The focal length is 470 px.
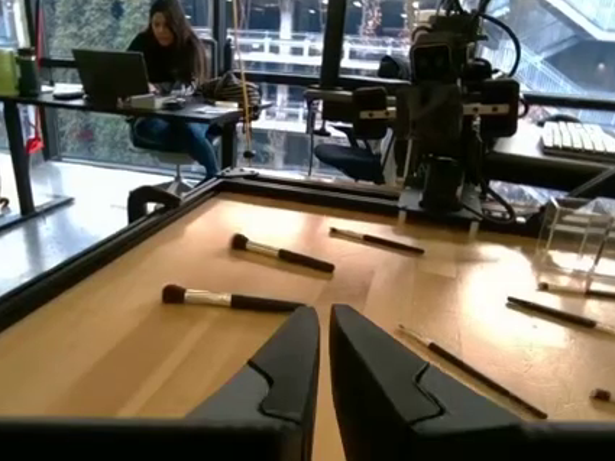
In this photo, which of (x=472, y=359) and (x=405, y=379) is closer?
(x=405, y=379)

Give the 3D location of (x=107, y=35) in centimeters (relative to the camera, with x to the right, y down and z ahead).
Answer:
(-144.0, -140.7, 332.8)

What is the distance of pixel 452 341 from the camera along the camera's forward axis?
1.426 ft

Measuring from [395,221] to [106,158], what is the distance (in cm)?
348.3

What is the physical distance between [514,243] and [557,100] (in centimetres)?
259.8

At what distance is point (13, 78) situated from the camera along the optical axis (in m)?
2.256

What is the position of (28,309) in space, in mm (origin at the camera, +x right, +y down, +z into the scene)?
(-257, 73, 414)

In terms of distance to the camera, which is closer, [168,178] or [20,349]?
[20,349]

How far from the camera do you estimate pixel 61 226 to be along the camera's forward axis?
9.161 feet

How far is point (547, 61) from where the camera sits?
285.4 centimetres

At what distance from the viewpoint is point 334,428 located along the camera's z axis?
1.056 feet

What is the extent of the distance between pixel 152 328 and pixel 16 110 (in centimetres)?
284.4

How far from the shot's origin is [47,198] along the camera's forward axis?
318.8 centimetres

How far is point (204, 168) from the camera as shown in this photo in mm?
2625

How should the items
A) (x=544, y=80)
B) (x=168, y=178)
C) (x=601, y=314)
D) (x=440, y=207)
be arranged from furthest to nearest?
(x=168, y=178), (x=544, y=80), (x=440, y=207), (x=601, y=314)

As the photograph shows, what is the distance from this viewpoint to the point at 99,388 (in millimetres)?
337

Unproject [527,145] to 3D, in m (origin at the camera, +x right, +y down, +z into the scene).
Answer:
(0.478, -0.186, 1.051)

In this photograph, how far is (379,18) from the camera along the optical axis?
9.597 feet

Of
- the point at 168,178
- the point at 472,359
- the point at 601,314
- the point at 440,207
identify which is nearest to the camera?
the point at 472,359

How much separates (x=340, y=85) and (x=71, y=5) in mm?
3093

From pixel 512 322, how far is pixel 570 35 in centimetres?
291.5

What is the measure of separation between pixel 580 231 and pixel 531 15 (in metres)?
2.703
